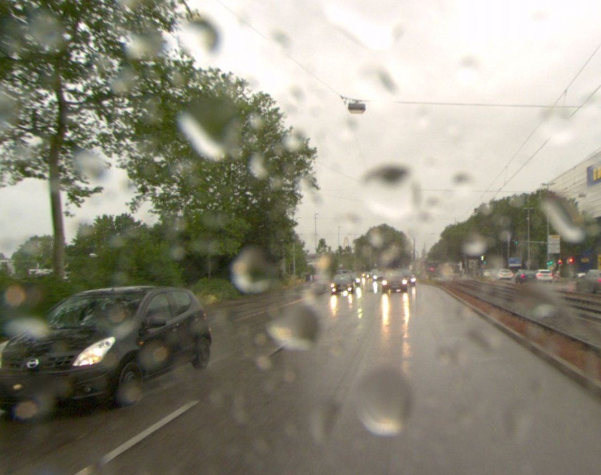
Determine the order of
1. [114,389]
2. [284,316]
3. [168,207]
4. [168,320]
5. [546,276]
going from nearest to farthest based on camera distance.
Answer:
[114,389] < [168,320] < [284,316] < [168,207] < [546,276]

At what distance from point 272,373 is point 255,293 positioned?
28237 mm

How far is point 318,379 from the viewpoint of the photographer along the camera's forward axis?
25.9 feet

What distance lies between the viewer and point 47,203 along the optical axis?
61.3 feet

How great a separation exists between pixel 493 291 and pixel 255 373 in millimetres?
25797

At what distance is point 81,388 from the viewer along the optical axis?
6.18m

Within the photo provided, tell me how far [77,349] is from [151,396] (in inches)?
49.2

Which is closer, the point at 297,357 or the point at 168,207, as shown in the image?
the point at 297,357

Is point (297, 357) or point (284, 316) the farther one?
point (284, 316)

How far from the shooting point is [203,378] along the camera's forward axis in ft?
28.4

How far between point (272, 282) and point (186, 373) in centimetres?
3617

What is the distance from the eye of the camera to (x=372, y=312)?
18990mm

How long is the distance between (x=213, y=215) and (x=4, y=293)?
1574 cm

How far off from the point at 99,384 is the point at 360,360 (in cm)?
453

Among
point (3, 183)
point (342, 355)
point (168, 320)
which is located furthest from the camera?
point (3, 183)

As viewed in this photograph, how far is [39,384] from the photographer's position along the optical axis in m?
6.19

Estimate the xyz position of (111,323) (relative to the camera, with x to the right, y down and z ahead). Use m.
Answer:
(-2.76, 1.35, 8.42)

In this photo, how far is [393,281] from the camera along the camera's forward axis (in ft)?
114

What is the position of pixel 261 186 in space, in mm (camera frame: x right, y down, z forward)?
(-2373, -3573, 38131)

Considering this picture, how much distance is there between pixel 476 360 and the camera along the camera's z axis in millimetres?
8223

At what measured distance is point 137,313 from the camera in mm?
7957

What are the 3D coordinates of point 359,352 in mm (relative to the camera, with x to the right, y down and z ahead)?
(1263, 2337, 10173)

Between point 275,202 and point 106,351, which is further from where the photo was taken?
point 275,202
